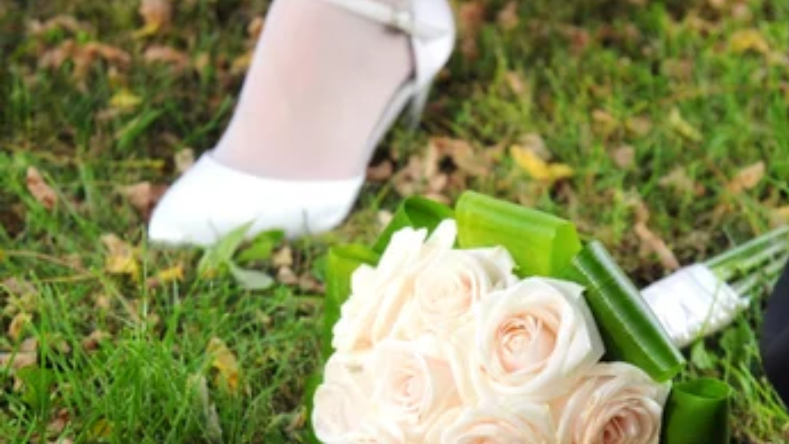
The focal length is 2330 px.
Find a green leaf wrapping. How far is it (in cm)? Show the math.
Pixel: (623, 314)
Edges: (579, 252), (671, 378)
Size in pixels = √((671 − 579)² + (378 − 252)²) = 156 px
Physical size ≈ 7.7 cm
Distance = focal length × physical size ÷ size in pixels = 2330 × 7.7 ÷ 156 = 115.0 cm
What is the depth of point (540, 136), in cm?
163.6
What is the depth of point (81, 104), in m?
1.64
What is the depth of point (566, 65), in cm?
172.3
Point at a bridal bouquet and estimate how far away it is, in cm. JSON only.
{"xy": [508, 399], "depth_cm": 112.0}
